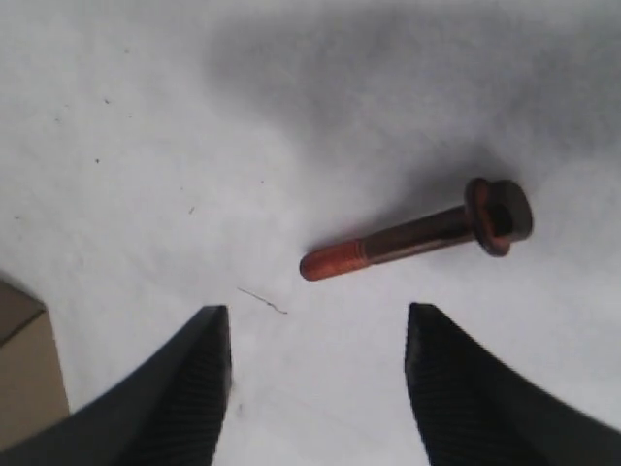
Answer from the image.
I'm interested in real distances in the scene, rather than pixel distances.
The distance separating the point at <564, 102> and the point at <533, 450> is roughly 8.2 cm.
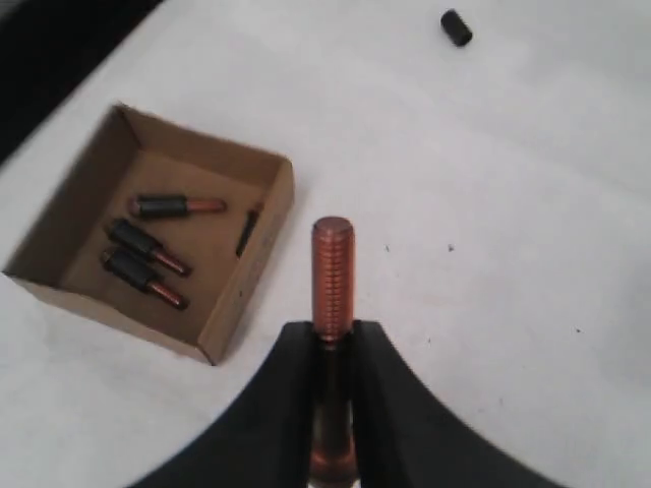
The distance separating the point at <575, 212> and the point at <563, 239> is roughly 3.0 cm.
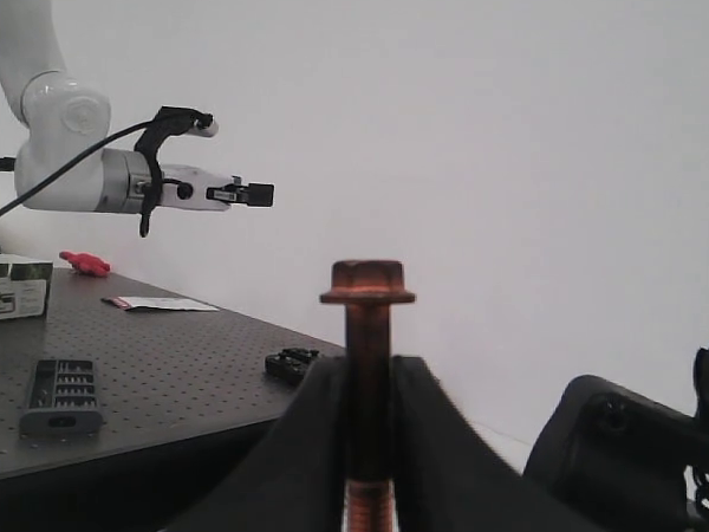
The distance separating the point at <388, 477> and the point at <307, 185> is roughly 110.1 cm.
